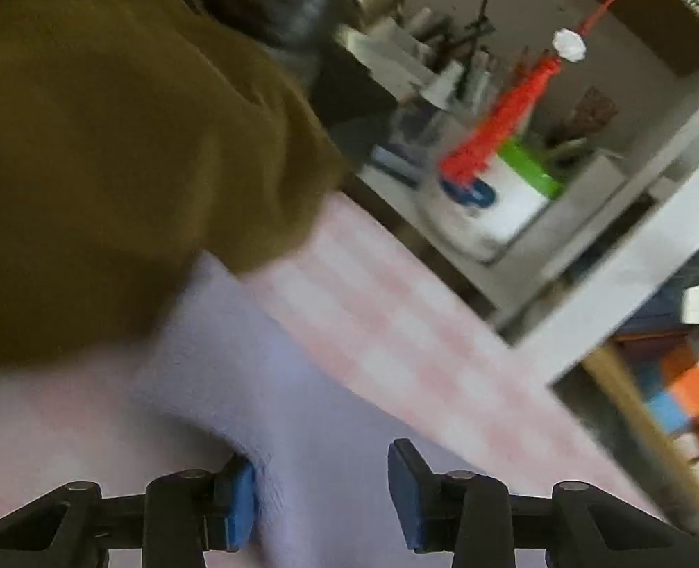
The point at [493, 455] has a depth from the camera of 10 inches.
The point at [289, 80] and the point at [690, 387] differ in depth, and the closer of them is the point at [289, 80].
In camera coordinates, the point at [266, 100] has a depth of 7 inches.
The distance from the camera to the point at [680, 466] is 14 inches.
